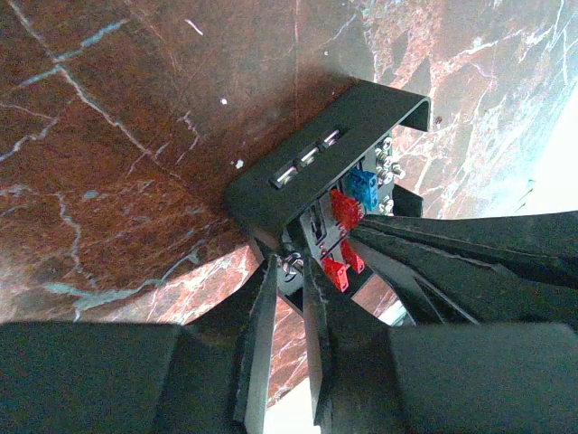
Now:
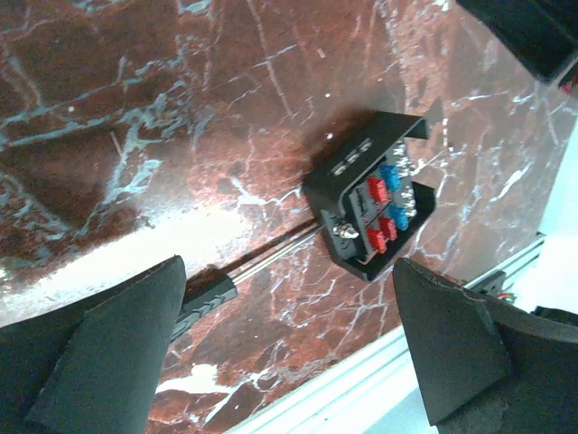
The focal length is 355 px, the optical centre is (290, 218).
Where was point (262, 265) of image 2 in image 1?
hidden
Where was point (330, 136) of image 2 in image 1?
[241, 163]
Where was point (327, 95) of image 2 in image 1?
[223, 101]
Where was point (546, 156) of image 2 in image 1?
[553, 101]
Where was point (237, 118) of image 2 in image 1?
[16, 194]
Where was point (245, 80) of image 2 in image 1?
[7, 118]
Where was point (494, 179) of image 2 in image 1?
[489, 145]
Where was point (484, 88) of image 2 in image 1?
[491, 32]
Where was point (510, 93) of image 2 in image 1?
[524, 32]
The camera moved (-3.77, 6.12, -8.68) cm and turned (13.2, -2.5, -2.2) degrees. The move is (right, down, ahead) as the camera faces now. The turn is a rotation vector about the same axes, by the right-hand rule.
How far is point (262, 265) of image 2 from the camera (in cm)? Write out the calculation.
In image 1: hidden, so can't triangulate
Depth ≈ 20.9 cm
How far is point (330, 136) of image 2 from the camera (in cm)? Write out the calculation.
In image 1: (241, 163)
Lens distortion: small
Without the rotation = (241, 163) rotated by (-13.2, 2.5, 2.2) degrees = (258, 244)
Shift in y = 244 − 136 = 108 px
Pixels from centre = 244 − 218 = 26 px
Depth = (focal length × move down − pixels from centre × move ahead) ÷ shift = (355 × 6.12 − 26 × (-8.68)) ÷ 108 = (2172.6 − (-225.68)) ÷ 108 = 2398.28 ÷ 108 = 22.2 cm
